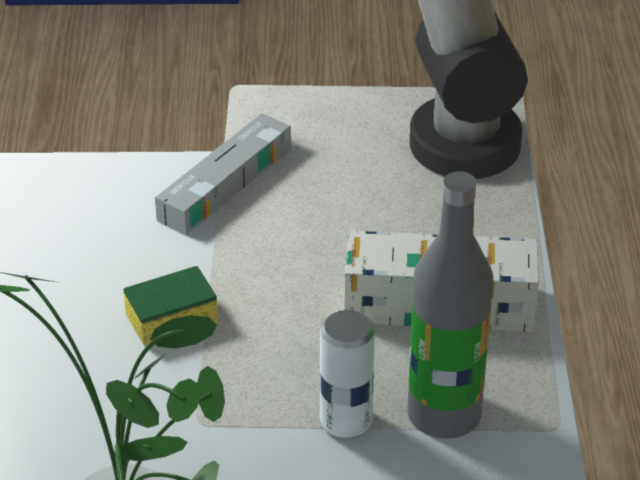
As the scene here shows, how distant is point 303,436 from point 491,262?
10.97 inches

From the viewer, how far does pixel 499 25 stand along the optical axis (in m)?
2.028

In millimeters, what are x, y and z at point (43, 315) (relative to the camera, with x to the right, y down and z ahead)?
(-300, 82, 1898)

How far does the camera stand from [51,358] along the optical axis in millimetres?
1848

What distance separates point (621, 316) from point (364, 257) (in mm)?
1193

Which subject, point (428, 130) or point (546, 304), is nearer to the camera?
point (546, 304)

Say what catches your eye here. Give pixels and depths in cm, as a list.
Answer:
- can [346, 373]: 169.6 cm
- sponge [168, 300]: 185.9 cm

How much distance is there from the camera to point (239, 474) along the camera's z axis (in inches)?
67.94

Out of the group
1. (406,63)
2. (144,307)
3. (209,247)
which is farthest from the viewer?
(406,63)

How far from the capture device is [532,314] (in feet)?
6.101

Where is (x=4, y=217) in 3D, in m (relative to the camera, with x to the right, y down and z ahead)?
(-0.364, -0.026, 2.023)

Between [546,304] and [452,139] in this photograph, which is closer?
[546,304]

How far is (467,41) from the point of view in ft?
6.469

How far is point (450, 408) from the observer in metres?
1.733

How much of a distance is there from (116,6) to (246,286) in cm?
185.3

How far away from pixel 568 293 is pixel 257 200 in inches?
42.68

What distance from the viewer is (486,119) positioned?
6.659 ft

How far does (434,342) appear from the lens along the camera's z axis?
66.10 inches
